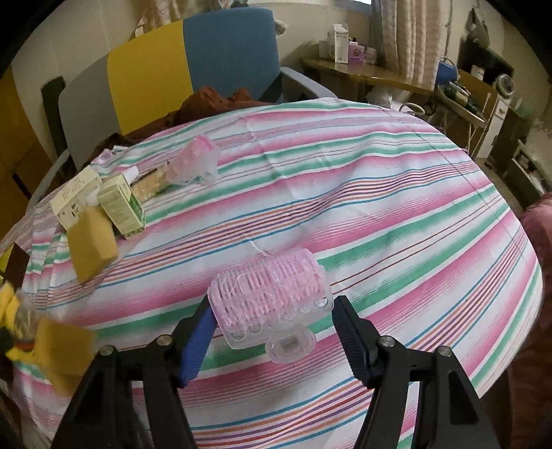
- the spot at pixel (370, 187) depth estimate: 0.231 meters.
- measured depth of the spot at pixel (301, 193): 0.232 meters.
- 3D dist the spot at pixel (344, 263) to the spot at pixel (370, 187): 0.112 meters.
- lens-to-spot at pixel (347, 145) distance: 0.290 meters.
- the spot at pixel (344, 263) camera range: 0.180 meters.
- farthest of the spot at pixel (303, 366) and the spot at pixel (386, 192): The spot at pixel (386, 192).
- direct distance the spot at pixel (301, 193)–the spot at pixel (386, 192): 0.107 meters.
